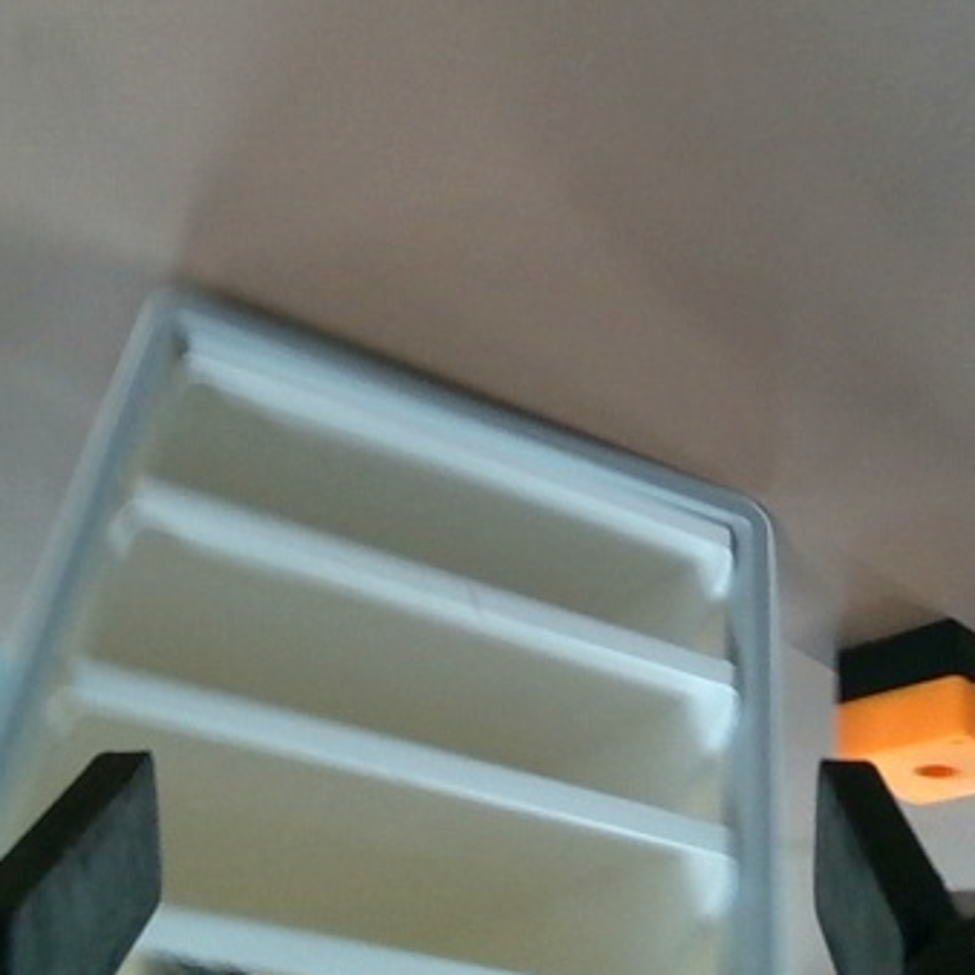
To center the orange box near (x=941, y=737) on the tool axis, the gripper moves 20.0 centimeters right and 13.9 centimeters down.
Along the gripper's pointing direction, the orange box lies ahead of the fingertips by 37.5 centimeters.
